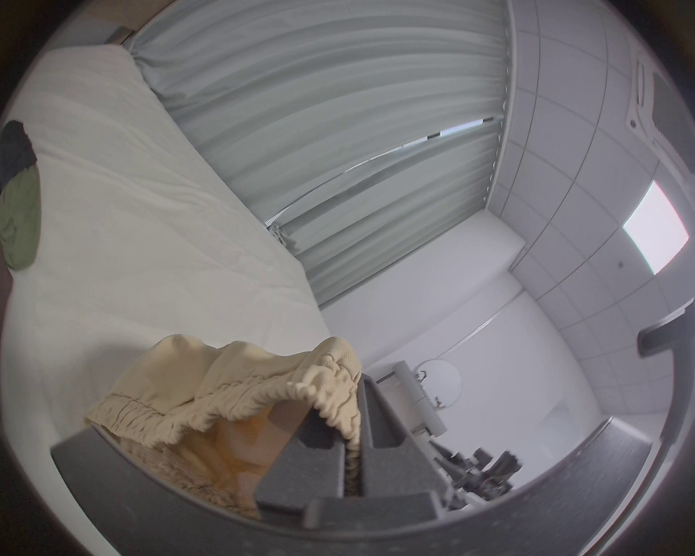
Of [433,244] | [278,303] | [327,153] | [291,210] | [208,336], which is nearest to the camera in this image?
[208,336]

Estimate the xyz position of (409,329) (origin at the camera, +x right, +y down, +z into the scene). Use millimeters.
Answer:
(707, 575, 2030)

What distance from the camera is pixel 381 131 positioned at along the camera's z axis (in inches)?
41.14

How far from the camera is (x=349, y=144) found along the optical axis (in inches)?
41.18

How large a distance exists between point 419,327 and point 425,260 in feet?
2.712

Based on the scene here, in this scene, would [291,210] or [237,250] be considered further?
[291,210]

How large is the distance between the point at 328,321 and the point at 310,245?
3.423 feet

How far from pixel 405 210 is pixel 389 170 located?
49.6cm

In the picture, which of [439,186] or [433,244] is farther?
[433,244]

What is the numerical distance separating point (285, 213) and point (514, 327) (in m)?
3.196

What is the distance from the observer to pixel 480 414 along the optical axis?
70.14 inches

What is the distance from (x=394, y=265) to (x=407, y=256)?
0.207 m

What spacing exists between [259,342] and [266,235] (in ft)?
2.785

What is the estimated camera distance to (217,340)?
0.360 m

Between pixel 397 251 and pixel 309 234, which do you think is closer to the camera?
pixel 309 234

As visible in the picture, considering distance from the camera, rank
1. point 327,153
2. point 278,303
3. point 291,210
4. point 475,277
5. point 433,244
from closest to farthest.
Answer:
point 278,303
point 327,153
point 291,210
point 475,277
point 433,244

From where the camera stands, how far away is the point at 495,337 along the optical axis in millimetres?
2136

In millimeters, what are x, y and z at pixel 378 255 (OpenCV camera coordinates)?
(341, -247, 2023)

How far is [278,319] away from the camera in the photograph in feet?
2.319

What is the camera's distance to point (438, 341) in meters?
2.315

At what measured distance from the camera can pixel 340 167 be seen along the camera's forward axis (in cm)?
115.2

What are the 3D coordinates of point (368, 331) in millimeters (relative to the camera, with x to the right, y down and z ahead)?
(244, 616, 2120)

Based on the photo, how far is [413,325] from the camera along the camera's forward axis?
2034mm
